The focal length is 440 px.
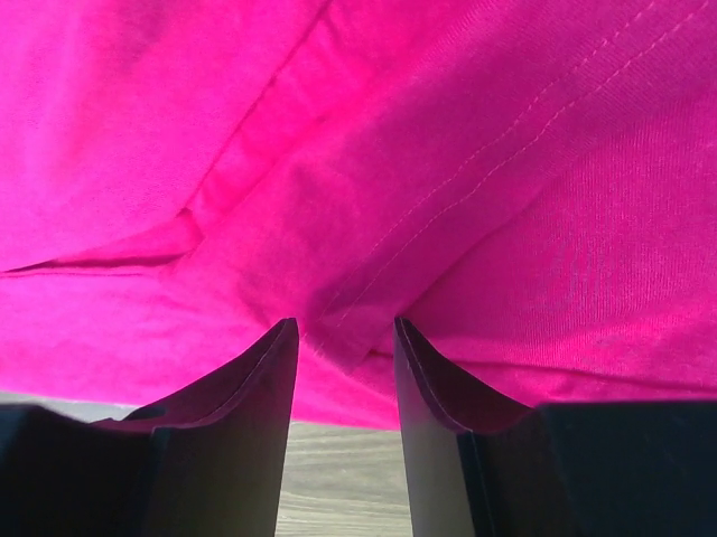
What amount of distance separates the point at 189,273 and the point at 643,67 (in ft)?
0.518

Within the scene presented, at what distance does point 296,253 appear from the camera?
0.150 metres

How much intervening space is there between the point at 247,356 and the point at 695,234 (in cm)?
12.2

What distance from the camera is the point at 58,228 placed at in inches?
8.14

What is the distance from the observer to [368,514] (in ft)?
0.842

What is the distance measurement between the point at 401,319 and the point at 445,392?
0.057 meters

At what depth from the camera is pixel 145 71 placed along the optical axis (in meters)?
0.137

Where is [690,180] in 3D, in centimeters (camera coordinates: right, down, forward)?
(8.3, -2.3, 11.0)

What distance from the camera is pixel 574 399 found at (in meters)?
0.152

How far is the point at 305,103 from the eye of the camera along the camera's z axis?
0.432 ft

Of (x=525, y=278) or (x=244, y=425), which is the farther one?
(x=525, y=278)

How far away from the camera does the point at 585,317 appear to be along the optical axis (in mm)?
136

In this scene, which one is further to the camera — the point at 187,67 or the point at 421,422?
the point at 187,67

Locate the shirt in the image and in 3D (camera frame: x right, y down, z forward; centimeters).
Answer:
[336,134], at (-0.7, -3.8, 12.2)

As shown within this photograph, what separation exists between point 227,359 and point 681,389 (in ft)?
0.591

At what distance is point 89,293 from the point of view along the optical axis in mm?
223

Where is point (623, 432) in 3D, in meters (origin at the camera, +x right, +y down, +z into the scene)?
(0.019, 0.012, 0.032)

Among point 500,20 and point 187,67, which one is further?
point 187,67
